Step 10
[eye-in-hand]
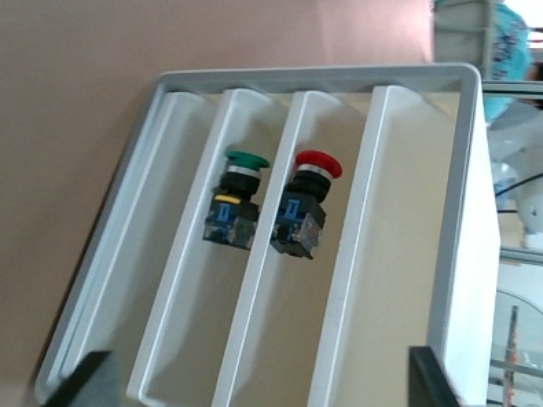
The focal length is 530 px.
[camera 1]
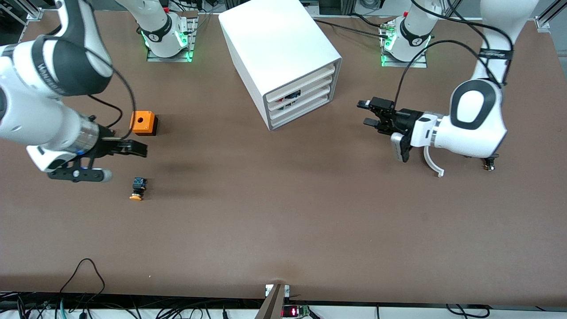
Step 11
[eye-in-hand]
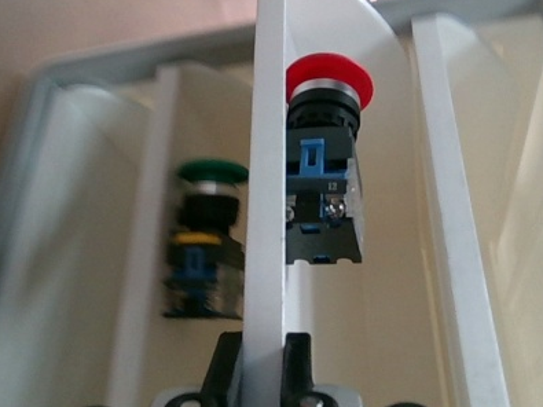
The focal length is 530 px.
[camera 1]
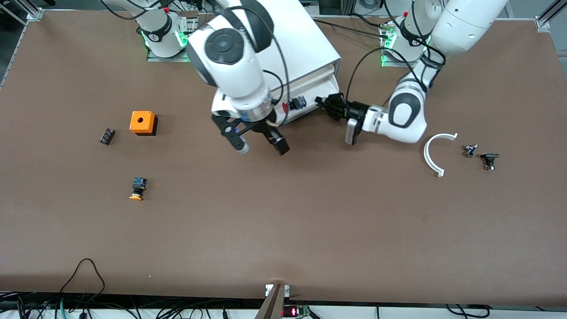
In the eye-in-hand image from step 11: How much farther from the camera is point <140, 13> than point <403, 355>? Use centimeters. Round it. 17 centimeters
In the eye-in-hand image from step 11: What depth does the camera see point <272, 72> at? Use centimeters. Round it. 19 centimeters
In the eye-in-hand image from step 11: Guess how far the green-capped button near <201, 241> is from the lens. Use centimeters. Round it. 25 centimeters
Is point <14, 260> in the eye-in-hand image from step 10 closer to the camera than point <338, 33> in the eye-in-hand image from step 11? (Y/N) N
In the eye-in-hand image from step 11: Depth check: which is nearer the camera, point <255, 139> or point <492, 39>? point <255, 139>
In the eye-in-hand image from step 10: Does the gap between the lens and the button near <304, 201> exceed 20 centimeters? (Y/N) Y
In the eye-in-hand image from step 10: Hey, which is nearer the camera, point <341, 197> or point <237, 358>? point <237, 358>
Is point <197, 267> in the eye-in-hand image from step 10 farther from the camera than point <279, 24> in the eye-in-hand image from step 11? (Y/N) Y
